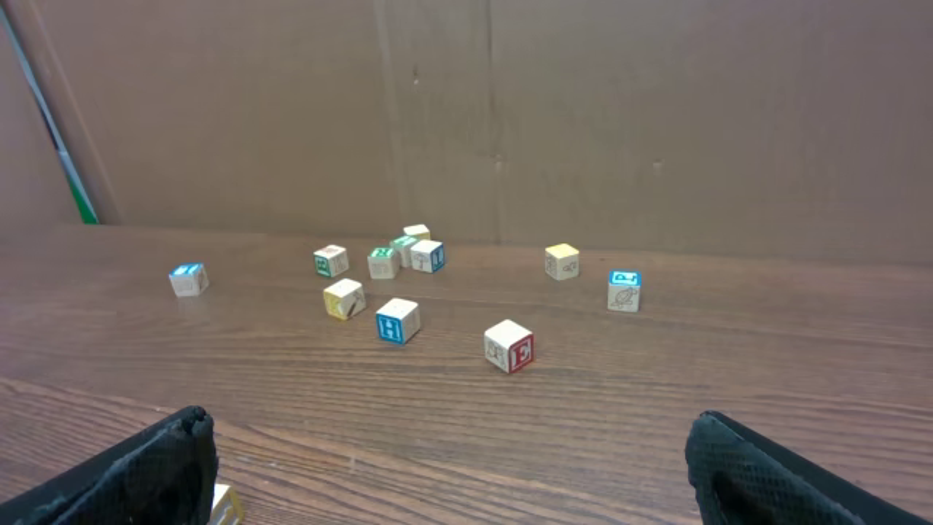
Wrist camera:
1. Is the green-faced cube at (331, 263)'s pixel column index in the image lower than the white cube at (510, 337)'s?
yes
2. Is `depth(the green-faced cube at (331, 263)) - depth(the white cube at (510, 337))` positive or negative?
positive
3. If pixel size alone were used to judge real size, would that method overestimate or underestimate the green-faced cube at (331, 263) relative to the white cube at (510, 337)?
underestimate
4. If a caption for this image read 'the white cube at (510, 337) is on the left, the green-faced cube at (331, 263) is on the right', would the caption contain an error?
yes
